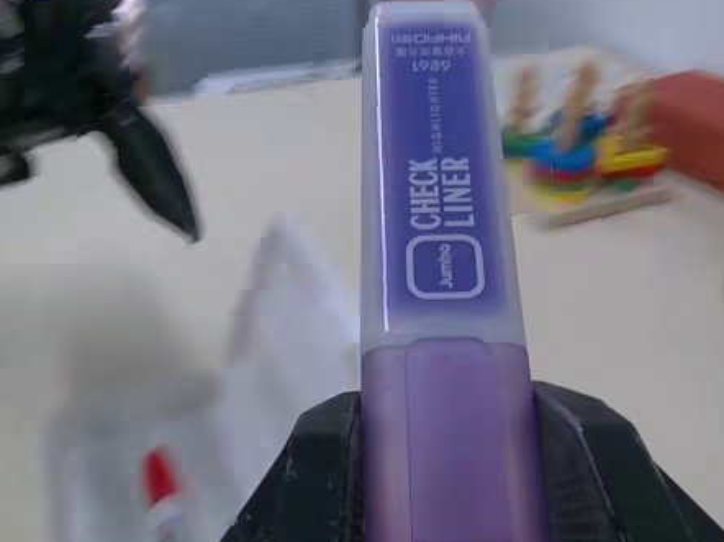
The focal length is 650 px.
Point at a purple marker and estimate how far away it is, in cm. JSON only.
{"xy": [454, 498], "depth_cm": 8.5}
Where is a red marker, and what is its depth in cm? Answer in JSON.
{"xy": [167, 518], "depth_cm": 26.6}
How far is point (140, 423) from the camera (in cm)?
30.9
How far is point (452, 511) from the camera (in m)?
0.085
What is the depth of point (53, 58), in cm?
20.9
